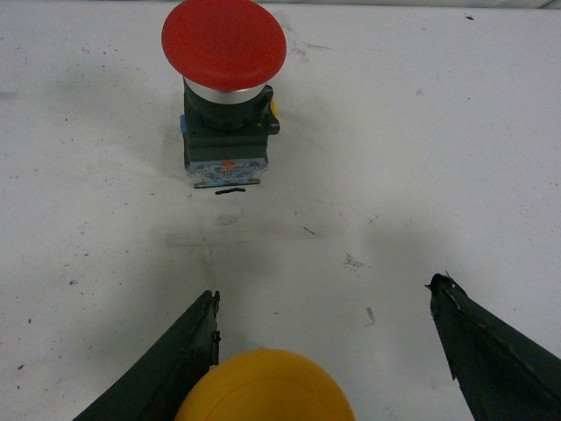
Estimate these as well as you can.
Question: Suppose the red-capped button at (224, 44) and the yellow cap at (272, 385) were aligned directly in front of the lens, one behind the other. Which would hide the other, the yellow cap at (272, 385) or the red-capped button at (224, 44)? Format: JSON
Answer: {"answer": "the yellow cap"}

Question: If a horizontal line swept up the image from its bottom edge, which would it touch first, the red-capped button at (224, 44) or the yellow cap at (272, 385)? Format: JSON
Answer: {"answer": "the yellow cap"}

